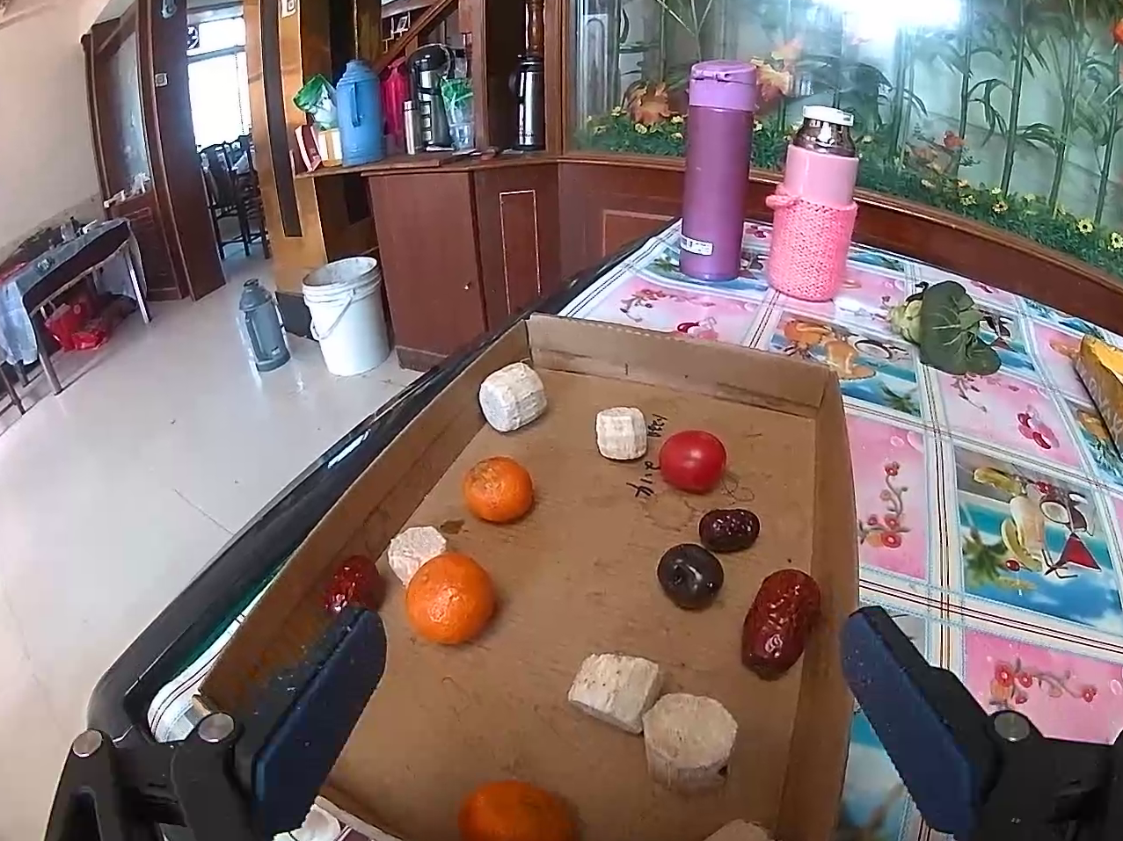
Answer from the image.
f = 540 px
Pushing the cardboard tray @ (452, 721) to the tomato @ (692, 455) moves it, in depth from the camera, farther
Considering only the image's vertical axis, the way the cardboard tray @ (452, 721) lies from the tomato @ (692, 455) is down.
For the cardboard tray @ (452, 721) to get to the tomato @ (692, 455), it must be dragged across the image to the right.
